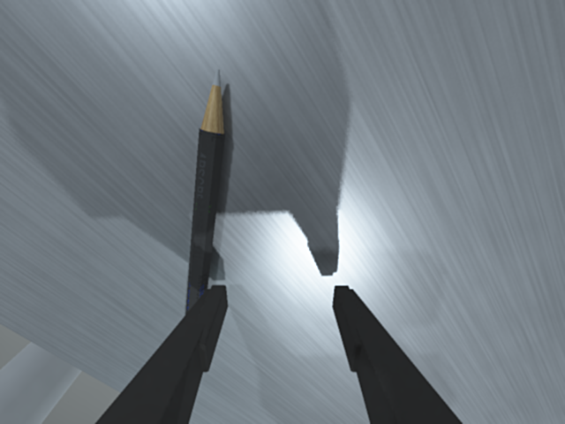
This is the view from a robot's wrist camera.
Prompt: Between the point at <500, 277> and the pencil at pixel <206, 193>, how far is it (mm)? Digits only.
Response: 150

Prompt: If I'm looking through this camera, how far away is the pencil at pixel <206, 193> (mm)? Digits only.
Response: 82

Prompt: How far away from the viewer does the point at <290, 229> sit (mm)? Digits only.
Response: 99

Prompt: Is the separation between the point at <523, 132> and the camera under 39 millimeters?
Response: Nope.

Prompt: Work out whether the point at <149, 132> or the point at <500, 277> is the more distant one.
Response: point at <500, 277>

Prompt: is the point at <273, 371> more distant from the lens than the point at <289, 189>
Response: Yep.

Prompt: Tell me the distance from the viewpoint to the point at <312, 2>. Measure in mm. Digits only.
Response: 70

